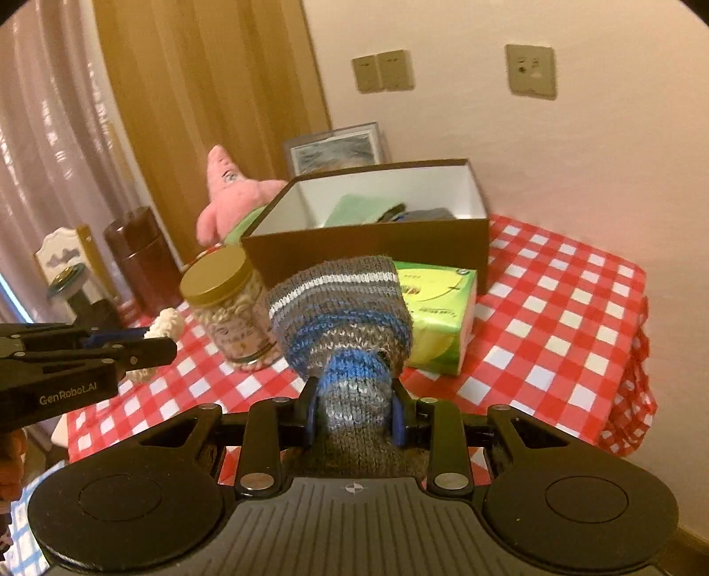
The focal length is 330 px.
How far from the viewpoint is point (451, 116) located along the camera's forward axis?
21.59 inches

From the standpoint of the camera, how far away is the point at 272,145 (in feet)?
2.424

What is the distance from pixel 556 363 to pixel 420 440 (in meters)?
0.314

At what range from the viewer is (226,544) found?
0.129ft

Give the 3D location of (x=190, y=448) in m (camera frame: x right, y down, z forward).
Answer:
(-0.038, 0.033, 0.065)

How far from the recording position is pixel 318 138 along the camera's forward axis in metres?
0.684

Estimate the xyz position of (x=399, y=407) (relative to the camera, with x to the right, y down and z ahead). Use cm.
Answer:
(1.5, 3.2, 10.3)

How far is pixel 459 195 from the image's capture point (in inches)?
22.85

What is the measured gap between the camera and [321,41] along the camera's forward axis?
641 millimetres

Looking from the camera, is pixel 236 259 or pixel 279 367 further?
pixel 279 367

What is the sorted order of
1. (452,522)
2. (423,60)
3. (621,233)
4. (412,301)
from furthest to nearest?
(423,60) → (621,233) → (412,301) → (452,522)

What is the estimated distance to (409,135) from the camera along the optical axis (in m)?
0.656

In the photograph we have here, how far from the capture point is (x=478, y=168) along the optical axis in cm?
57.5

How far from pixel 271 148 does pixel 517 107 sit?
0.572 meters

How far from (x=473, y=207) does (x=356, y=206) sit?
219mm

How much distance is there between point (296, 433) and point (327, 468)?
0.054ft

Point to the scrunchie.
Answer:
(166, 326)

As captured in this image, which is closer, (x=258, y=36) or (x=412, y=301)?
(x=412, y=301)
